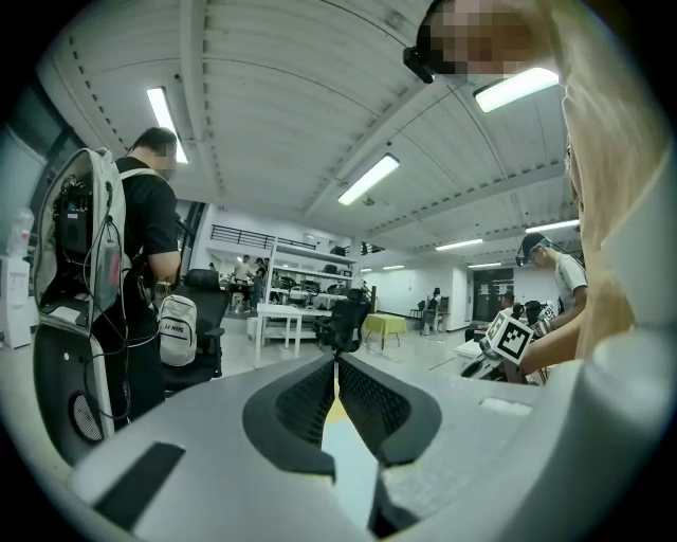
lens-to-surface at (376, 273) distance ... 6.70 m
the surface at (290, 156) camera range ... 2.07 m
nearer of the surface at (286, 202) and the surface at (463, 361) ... the surface at (463, 361)
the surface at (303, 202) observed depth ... 3.44 m
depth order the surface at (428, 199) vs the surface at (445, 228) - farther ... the surface at (445, 228)
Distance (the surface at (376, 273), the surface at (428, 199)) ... 4.20 m
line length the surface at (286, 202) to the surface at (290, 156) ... 1.47 m
